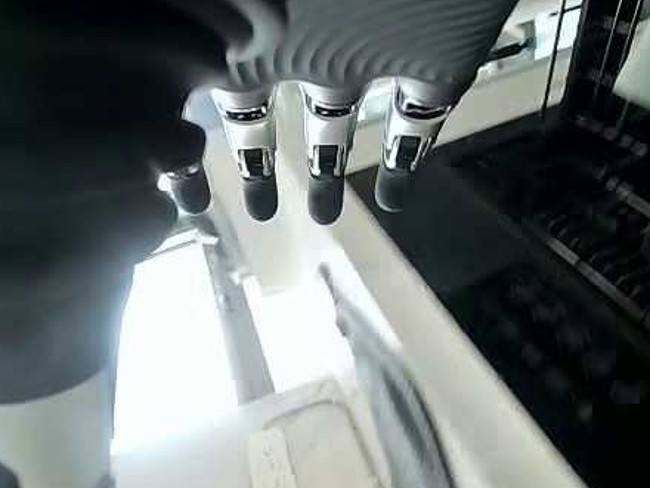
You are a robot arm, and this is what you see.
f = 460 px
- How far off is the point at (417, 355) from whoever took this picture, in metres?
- 0.32 metres.
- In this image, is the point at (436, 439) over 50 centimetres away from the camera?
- No.
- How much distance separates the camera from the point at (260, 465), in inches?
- 31 inches.
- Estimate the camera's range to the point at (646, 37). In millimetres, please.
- 331 millimetres.
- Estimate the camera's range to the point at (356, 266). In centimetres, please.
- 39 centimetres.
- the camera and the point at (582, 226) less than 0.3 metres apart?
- No.
